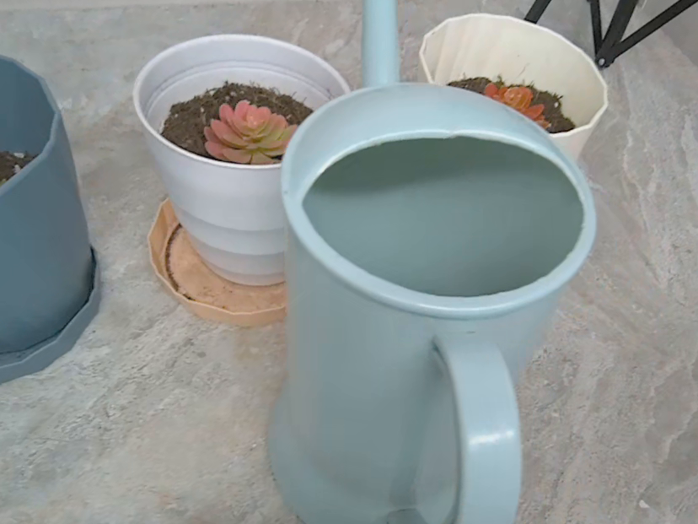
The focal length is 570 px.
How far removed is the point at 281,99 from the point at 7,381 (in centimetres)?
24.2

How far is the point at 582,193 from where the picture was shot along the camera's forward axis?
18.8cm

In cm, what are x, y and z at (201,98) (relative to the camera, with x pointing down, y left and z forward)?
(-9.7, 9.3, 40.5)

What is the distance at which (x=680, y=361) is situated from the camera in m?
0.40

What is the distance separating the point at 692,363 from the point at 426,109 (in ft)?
1.07

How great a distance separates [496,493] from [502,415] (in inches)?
0.80

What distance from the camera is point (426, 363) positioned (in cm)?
18.7

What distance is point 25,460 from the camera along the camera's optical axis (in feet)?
1.12

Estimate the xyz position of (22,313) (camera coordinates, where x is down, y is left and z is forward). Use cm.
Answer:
(3.1, 18.2, 35.0)

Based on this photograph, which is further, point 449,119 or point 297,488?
point 297,488

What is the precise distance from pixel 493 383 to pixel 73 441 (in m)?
0.29

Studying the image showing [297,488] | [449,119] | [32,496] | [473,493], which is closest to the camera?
[473,493]

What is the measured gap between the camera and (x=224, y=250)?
38.4cm

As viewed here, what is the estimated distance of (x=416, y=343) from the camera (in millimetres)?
181

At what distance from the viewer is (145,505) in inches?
12.84

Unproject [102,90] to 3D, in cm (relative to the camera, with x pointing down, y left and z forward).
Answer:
(-13.5, 20.9, 55.2)

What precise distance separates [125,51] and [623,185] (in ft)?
1.58

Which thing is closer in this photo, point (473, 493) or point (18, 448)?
point (473, 493)

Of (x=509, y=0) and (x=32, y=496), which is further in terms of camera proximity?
(x=509, y=0)

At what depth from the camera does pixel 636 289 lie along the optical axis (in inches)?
17.29

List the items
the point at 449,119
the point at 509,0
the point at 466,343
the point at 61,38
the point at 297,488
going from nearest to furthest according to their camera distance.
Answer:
the point at 466,343 < the point at 449,119 < the point at 297,488 < the point at 61,38 < the point at 509,0

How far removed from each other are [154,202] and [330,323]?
1.024ft

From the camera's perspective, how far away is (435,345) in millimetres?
177
